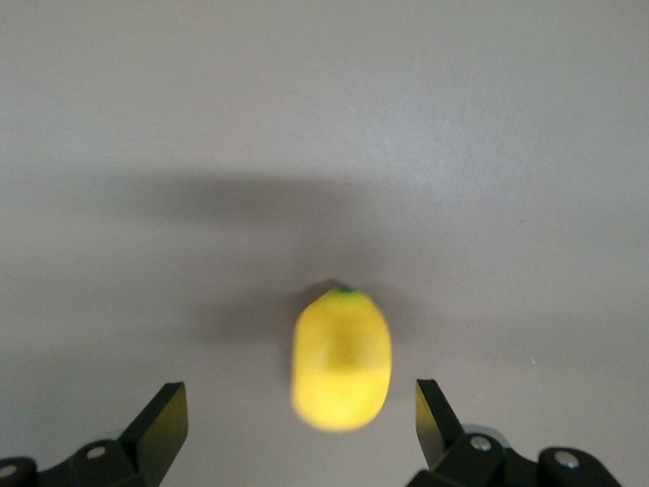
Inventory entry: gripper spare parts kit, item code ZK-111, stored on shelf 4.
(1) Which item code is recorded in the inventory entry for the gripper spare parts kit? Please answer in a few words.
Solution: Item code ZK-111.
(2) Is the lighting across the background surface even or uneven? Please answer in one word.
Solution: Uneven.
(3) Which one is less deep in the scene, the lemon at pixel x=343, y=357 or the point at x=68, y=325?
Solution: lemon at pixel x=343, y=357
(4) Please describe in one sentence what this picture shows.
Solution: The picture shows a yellow, lemon-like object with a green tip on a plain grey surface, positioned between the two open black jaws of a gripper.
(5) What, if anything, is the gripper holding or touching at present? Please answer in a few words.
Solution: Nothing.
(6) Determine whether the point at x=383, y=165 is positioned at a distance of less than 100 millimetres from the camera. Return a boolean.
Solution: false
